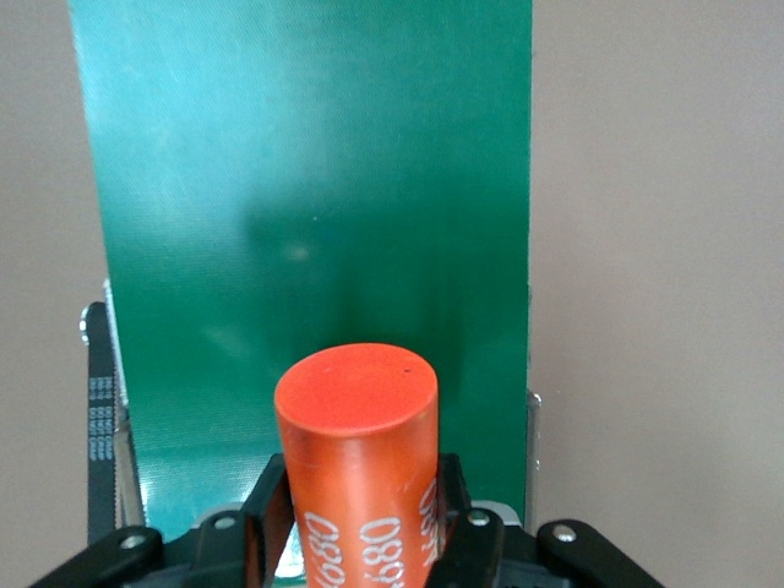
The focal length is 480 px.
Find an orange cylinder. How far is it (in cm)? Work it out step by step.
Position in the image: (355, 404)
Edges: (287, 466), (437, 465)
Apparent size = sqrt((437 - 287)^2 + (466 - 465)^2) = 150 px
Actual size ≈ 4.1 cm
Distance = focal length * actual size / apparent size = 480 * 4.1 / 150 = 13.1 cm
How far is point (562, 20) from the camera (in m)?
0.232
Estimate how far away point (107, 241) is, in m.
0.159
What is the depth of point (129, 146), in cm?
15.4
